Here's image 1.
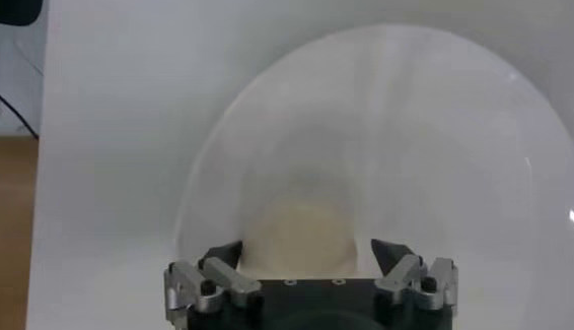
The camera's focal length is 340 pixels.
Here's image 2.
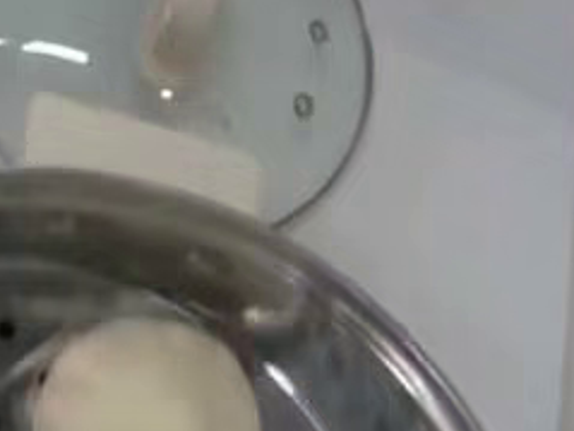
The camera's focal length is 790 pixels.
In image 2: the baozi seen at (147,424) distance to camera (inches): 9
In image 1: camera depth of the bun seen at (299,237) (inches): 10
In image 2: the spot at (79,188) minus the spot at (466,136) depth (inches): -14
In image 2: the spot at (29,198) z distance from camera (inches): 9
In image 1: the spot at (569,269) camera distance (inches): 11
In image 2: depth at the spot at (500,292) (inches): 22
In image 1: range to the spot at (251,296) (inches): 6
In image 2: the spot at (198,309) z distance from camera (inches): 11
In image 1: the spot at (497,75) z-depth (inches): 10
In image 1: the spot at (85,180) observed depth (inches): 9
